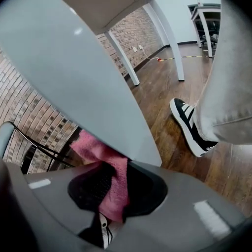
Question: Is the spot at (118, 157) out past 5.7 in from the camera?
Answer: no

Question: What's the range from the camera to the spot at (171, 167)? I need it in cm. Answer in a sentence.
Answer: The spot at (171, 167) is at a depth of 26.5 cm.

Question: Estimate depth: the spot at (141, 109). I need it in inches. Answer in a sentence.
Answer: The z-distance from the camera to the spot at (141, 109) is 21.8 in.

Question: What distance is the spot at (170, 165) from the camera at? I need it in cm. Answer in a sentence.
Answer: The spot at (170, 165) has a depth from the camera of 26.9 cm.

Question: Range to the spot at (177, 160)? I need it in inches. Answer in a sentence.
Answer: Measured from the camera, the spot at (177, 160) is 10.5 in away.

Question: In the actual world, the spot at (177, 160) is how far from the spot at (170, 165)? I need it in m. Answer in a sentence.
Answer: Taking depth into account, the spot at (177, 160) and the spot at (170, 165) are 0.039 m apart.

